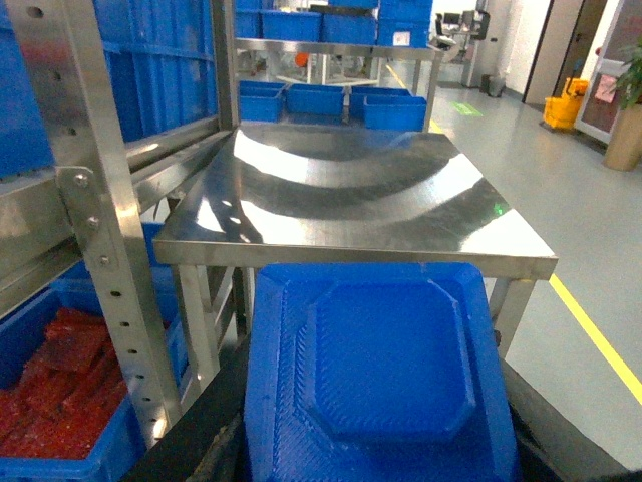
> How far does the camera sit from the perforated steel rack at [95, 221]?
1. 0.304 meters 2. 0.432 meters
2
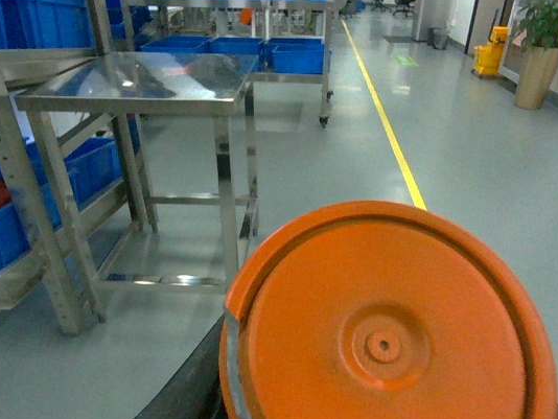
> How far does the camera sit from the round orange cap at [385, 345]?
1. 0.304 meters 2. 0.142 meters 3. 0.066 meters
3
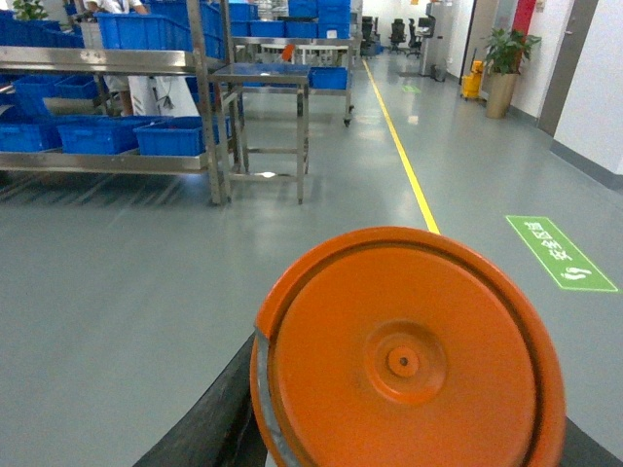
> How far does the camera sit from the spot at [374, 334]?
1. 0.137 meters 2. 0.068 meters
2
